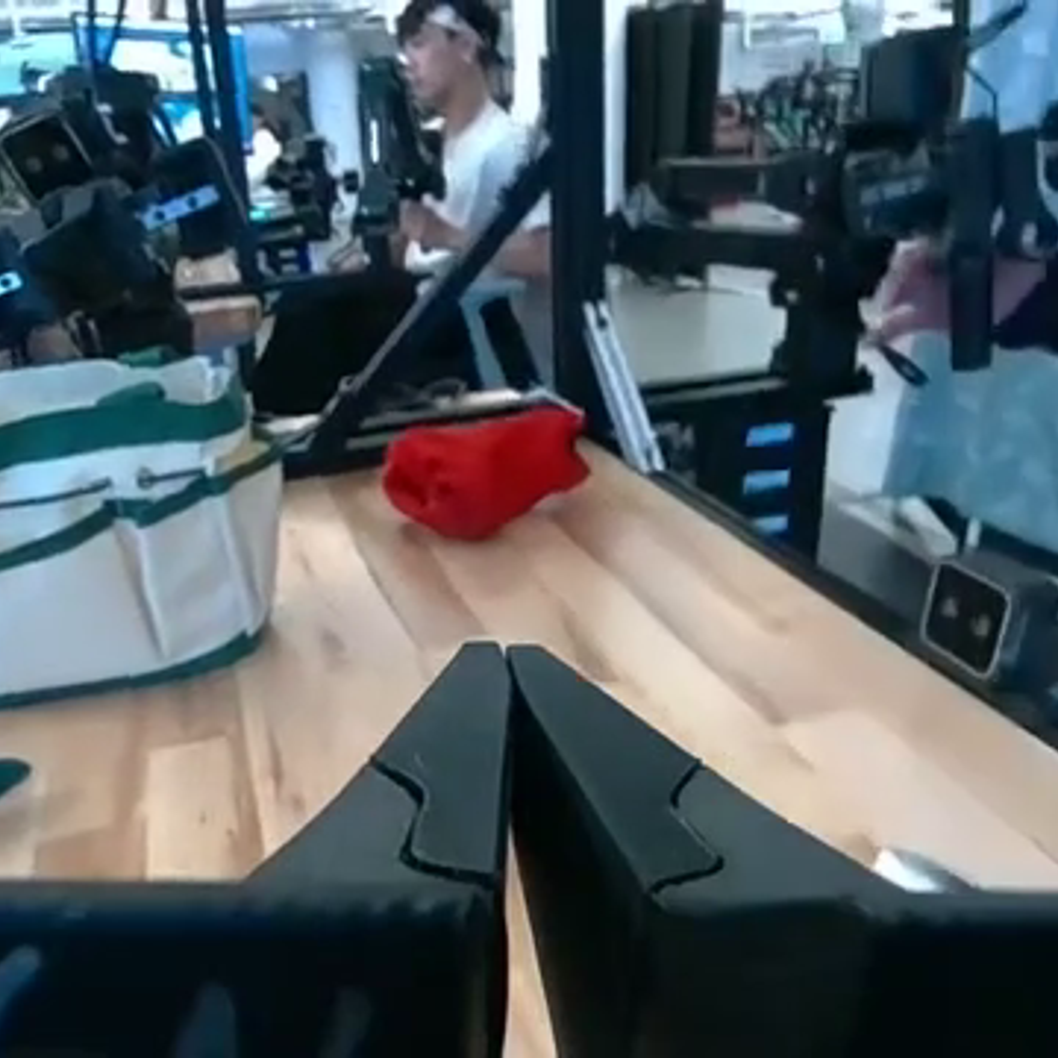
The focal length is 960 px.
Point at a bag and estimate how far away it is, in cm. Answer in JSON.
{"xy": [45, 545], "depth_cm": 42.6}
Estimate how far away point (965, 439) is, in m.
2.820
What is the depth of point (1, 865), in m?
0.366
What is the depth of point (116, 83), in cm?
58.0
